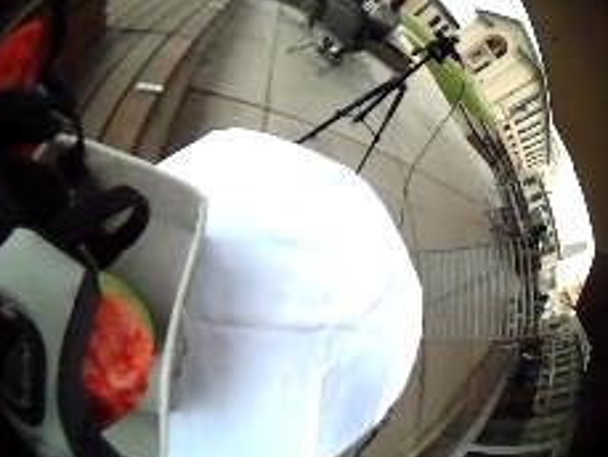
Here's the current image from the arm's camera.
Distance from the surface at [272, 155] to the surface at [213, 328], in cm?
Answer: 34.9 centimetres
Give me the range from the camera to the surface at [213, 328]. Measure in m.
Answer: 0.297 metres
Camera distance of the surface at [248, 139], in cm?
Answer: 38.7 centimetres
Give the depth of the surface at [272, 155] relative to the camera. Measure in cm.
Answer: 40.4 centimetres
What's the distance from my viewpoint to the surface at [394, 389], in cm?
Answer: 41.1 centimetres
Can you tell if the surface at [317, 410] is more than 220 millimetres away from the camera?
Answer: yes
